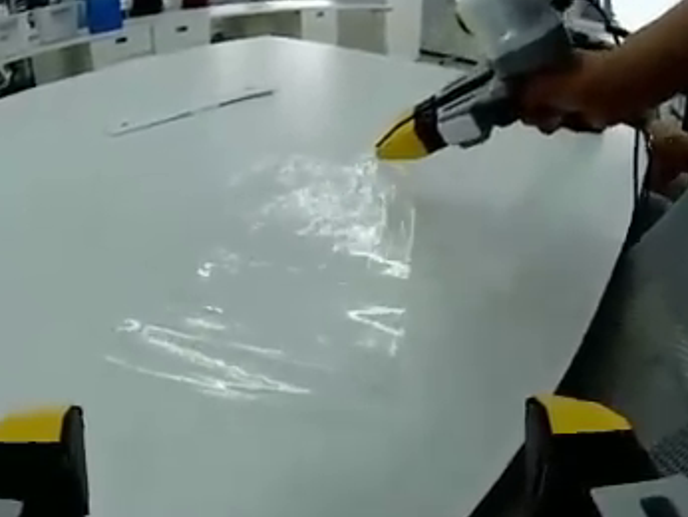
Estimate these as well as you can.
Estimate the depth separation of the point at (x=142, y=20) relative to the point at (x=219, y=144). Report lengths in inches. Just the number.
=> 59
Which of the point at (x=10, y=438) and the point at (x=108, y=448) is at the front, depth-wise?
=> point at (x=10, y=438)
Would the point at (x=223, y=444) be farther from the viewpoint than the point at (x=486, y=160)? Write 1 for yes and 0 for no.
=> 0
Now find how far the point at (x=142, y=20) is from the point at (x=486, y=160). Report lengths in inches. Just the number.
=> 95
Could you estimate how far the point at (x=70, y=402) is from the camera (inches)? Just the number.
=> 8
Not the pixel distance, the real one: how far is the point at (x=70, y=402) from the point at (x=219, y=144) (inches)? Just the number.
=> 15
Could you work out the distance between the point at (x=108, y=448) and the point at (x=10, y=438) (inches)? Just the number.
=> 5
